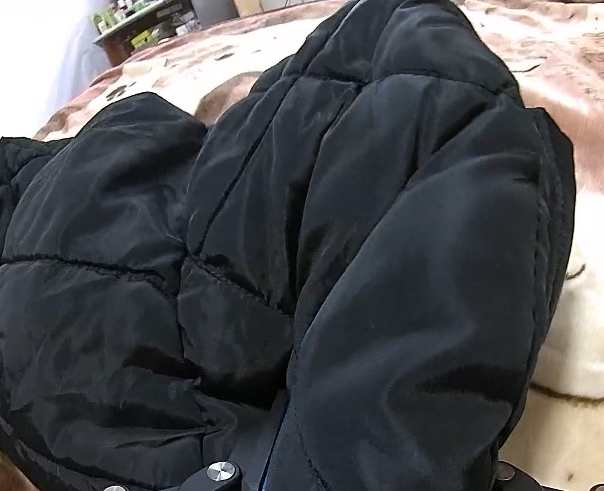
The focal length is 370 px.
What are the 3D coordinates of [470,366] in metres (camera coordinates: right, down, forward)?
(0.036, 0.025, 0.070)

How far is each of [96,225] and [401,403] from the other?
17.6 cm

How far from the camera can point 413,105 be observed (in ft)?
0.387

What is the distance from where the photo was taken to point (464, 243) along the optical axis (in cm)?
8.5

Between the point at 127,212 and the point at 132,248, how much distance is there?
0.031 metres

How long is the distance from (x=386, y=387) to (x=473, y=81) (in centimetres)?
10.6

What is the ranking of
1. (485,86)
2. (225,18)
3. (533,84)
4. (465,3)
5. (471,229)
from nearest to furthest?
(471,229) → (485,86) → (533,84) → (465,3) → (225,18)

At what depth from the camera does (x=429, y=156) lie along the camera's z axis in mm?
110

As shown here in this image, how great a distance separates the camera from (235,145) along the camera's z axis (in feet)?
0.551

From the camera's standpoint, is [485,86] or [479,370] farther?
[485,86]

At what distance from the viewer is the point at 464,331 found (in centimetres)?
7.5

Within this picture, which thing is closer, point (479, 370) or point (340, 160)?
point (479, 370)

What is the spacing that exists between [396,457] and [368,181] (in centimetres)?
8.3

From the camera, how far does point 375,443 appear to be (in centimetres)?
6.5

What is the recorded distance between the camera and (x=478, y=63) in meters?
0.112

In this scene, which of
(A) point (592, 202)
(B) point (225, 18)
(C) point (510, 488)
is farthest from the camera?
(B) point (225, 18)

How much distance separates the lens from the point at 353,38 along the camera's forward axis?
0.155m

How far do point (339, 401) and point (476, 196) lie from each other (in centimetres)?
6.3

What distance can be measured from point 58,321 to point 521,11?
90.8 cm

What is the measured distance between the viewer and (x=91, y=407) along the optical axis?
12.3 centimetres

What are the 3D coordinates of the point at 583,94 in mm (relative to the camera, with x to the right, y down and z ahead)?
(290, -183, 289)

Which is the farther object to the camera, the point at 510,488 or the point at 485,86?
the point at 485,86

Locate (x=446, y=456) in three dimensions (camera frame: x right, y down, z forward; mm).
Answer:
(27, 40, 58)
